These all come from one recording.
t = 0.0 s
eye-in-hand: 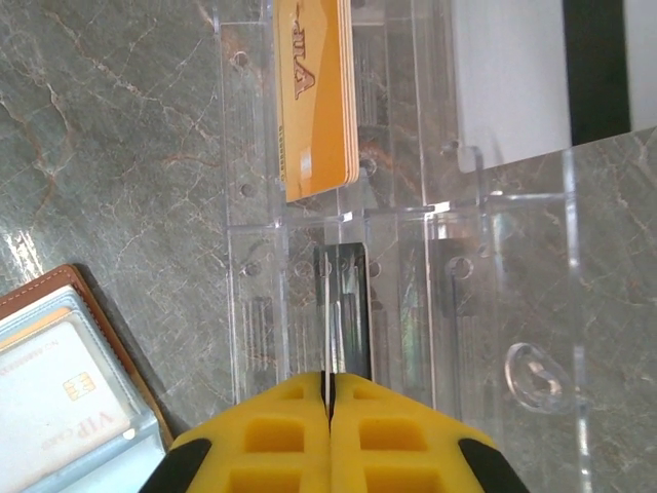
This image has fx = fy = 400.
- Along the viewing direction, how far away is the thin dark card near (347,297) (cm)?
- 11.8cm
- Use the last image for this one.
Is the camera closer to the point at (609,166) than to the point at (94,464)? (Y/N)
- N
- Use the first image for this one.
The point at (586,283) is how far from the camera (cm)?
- 19.7cm
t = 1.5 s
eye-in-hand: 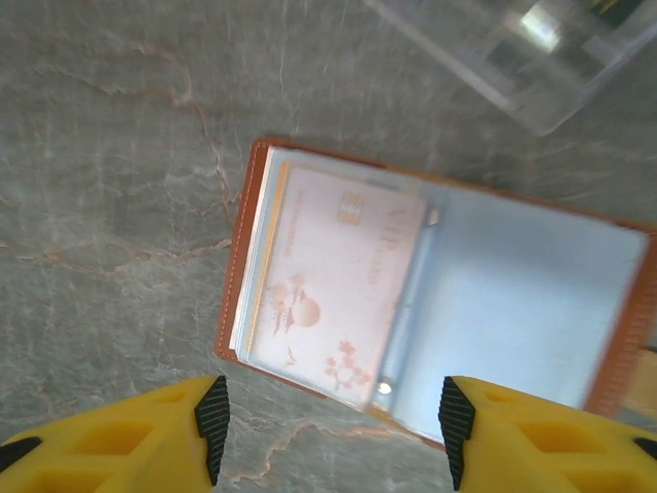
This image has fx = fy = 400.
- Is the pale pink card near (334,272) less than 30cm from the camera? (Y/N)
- Y
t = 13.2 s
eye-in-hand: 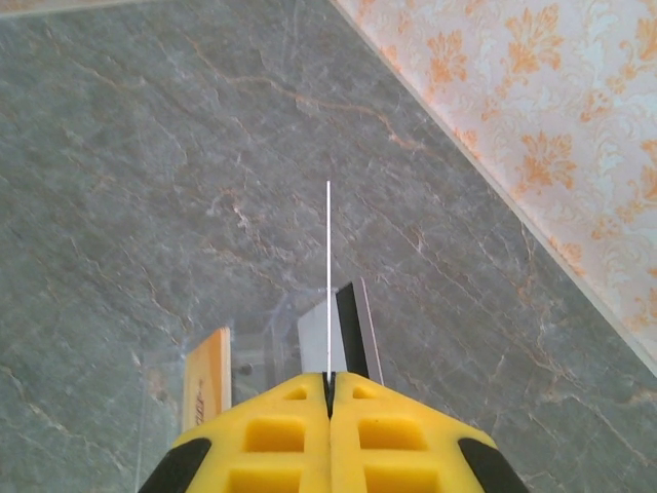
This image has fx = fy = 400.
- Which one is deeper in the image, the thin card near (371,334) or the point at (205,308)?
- The point at (205,308)
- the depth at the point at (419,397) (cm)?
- 25.7cm
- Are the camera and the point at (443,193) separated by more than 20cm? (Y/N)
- Y
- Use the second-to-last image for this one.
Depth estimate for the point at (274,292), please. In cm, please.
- 16.9cm
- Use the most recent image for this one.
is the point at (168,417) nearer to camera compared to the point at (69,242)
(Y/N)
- Y
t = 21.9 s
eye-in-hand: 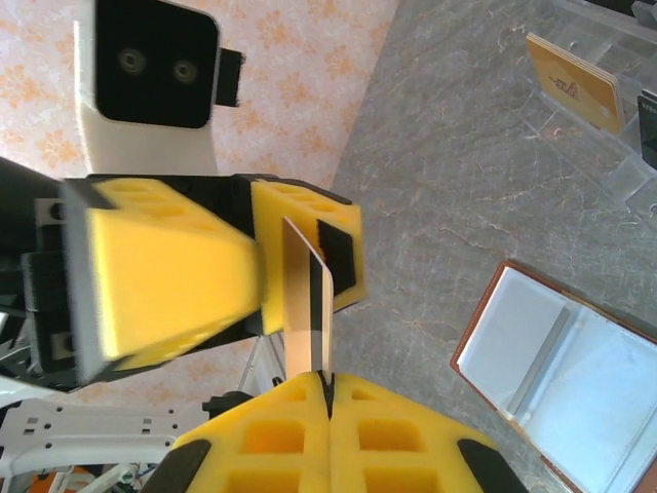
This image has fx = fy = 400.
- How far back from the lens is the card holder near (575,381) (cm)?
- 24.8cm
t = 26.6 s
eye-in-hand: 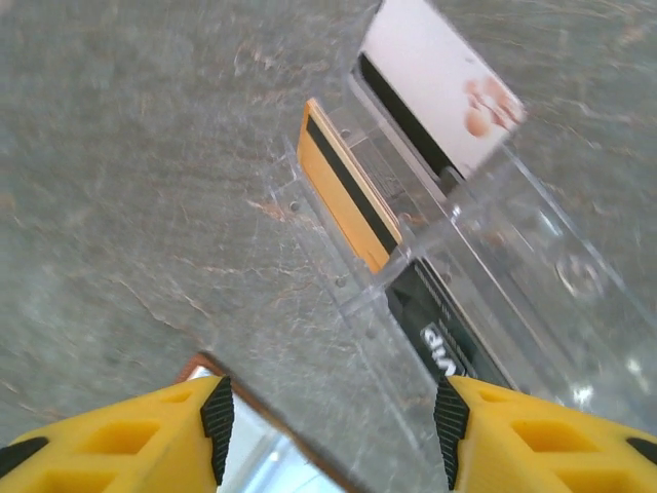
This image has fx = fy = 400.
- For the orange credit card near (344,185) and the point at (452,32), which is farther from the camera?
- The orange credit card near (344,185)
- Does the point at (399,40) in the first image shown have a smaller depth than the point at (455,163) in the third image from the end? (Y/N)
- Y
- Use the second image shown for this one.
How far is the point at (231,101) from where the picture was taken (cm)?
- 17.7cm
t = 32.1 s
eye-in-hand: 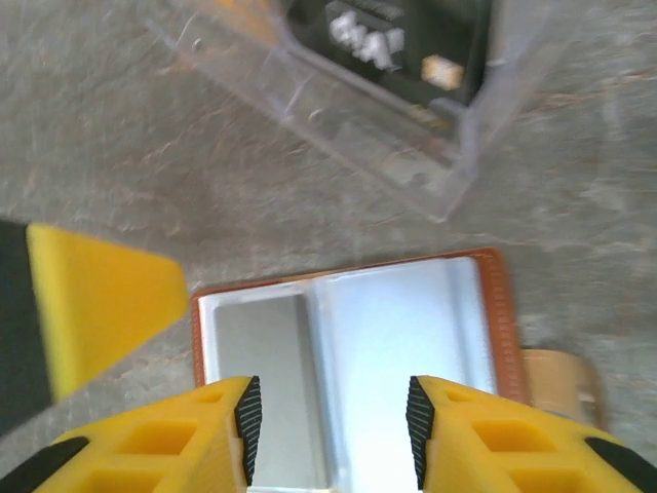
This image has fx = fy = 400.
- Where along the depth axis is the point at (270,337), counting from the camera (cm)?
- 18.9cm
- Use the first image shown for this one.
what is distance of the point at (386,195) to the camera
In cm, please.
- 19.1cm
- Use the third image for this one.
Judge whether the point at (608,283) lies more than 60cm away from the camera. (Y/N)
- N
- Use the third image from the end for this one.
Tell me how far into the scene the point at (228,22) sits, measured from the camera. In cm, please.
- 61.8cm
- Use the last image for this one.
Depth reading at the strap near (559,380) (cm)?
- 14.6cm
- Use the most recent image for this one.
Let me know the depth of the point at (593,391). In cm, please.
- 14.3cm
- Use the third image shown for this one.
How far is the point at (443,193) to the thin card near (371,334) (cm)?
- 22.5cm
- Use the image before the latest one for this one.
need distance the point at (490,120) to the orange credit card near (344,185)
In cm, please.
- 7.6cm
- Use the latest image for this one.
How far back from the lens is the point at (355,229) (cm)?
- 18.7cm
